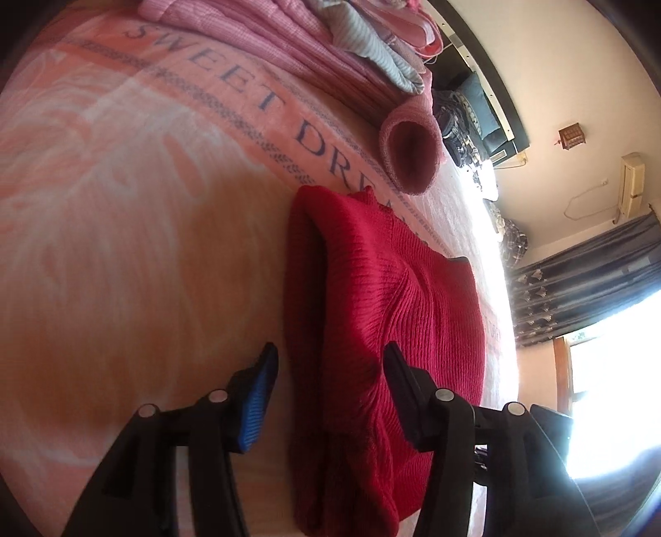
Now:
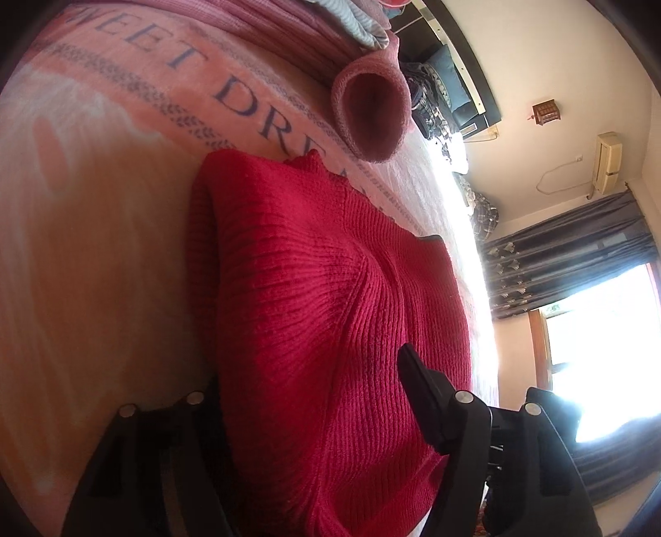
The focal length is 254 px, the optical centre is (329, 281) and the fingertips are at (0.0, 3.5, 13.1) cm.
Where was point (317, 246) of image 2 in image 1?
[378, 258]
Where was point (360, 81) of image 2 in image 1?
[401, 127]
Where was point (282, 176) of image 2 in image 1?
[354, 208]
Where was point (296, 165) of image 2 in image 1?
[358, 198]
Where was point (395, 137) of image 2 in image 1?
[430, 174]
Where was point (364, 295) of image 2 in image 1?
[406, 295]
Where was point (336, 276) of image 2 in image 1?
[387, 279]
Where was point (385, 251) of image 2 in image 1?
[420, 268]
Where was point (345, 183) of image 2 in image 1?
[391, 213]
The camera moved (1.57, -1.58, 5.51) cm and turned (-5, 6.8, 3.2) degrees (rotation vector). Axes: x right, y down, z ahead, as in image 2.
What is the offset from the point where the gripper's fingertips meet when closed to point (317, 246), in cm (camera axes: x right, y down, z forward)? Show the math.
Same point in image 1: (378, 258)
Lens distortion: small
Corrected for the turn = (378, 258) rotated by (5, -6.8, -3.2) degrees = (346, 234)
Disparity in x = 346 - 317 = 29 px
Pixels from centre = 346 - 329 = 17 px
Depth = (focal length * move right - pixels from centre * move ahead) / disparity = (254 * 1.57 - 17 * 5.51) / 29 = (398.78 - 93.67) / 29 = 305.11 / 29 = 10.5 cm
Right of the camera = (x - centre x) * depth / focal length = (317 - 329) * 10.5 / 254 = -0.5 cm
Down from the camera = (y - centre y) * depth / focal length = (246 - 281) * 10.5 / 254 = -1.4 cm
From the fingertips = (right, down, depth) - fingertips = (-0.5, -1.4, 10.5) - (0.0, 3.5, 13.1) = (-0.5, -4.9, -2.6) cm
Between the fingers? no
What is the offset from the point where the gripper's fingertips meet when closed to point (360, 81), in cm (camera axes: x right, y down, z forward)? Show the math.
Same point in image 1: (401, 127)
Lens distortion: too large to triangulate
Depth: about 18.4 cm
Right of the camera: about 2.8 cm
Down from the camera: about -18.8 cm
From the fingertips = (right, down, depth) - fingertips = (2.8, -18.8, 18.4) - (0.0, 3.5, 13.1) = (2.8, -22.3, 5.3) cm
Between the fingers? no
